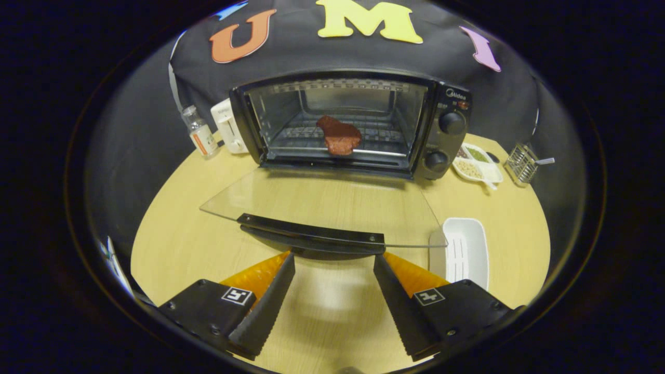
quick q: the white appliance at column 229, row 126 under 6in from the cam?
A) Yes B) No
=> B)
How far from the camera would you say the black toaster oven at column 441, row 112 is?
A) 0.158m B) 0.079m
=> A)
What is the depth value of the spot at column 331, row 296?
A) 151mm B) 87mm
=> A)
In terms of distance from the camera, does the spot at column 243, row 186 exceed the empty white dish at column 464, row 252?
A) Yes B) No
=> A)
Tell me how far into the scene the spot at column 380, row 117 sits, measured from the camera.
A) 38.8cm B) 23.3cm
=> A)
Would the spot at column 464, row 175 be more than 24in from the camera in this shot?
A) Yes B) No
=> B)
